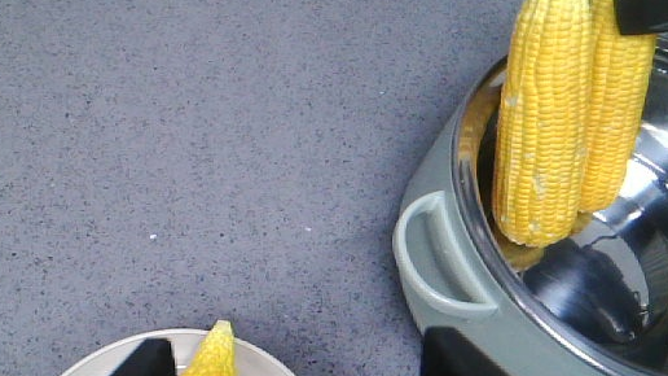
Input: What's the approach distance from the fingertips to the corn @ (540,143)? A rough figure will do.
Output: 25 cm.
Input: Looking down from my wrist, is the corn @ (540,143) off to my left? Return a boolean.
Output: False
